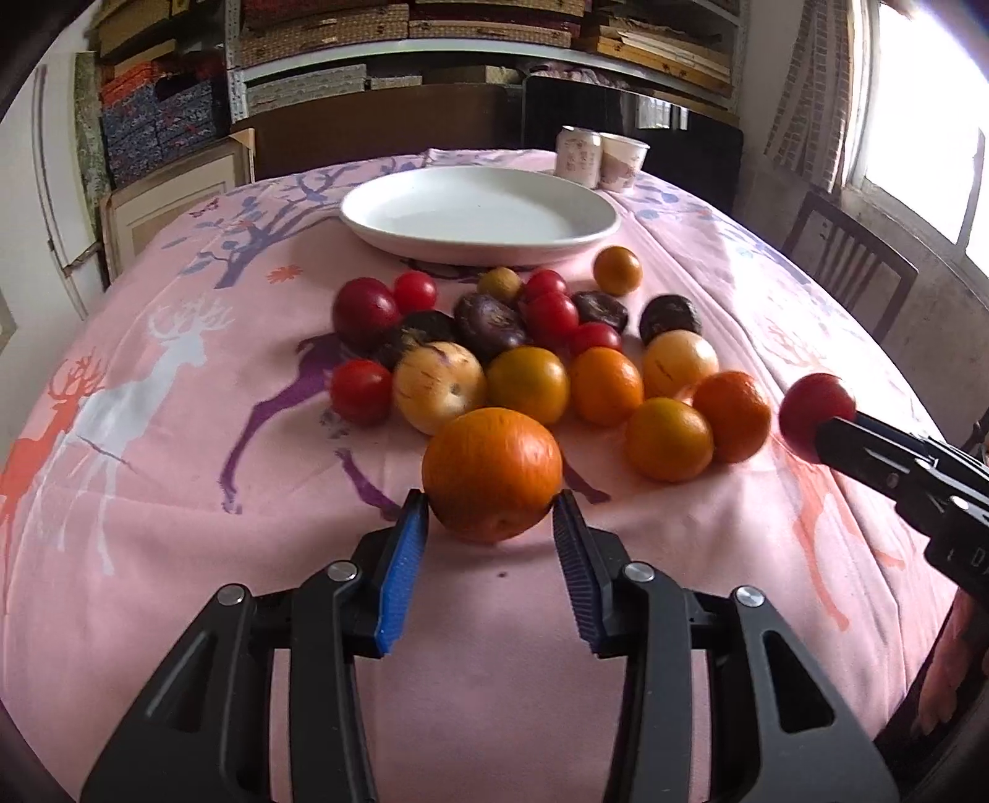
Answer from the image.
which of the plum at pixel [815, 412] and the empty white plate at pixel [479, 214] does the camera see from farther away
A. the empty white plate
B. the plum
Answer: A. the empty white plate
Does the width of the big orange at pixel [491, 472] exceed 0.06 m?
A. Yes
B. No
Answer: B. No
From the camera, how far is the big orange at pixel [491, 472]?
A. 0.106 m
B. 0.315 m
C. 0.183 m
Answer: A. 0.106 m
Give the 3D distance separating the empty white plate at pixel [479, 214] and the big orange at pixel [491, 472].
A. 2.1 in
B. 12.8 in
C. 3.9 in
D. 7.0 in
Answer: B. 12.8 in
